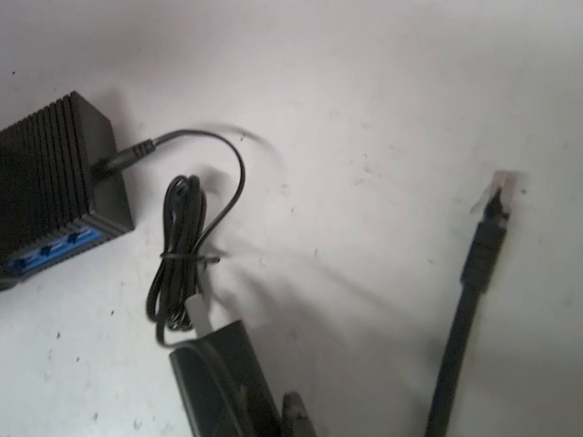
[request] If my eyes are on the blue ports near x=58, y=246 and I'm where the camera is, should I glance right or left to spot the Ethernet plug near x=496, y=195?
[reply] right
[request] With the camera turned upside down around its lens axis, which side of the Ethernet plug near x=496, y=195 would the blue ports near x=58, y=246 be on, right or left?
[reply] right
